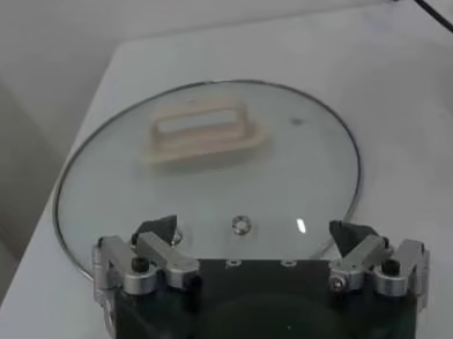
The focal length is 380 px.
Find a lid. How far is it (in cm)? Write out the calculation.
Location: (228, 155)
Opposite edges: (58, 185), (360, 162)
Size in pixels = sqrt((360 - 58)^2 + (185 - 162)^2) = 303 px
Real size: about 28.0 cm
Depth = focal length * real size / size in pixels = 380 * 28.0 / 303 = 35.1 cm
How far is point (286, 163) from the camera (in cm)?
34.7
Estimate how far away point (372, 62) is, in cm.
47.2
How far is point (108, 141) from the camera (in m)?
0.400
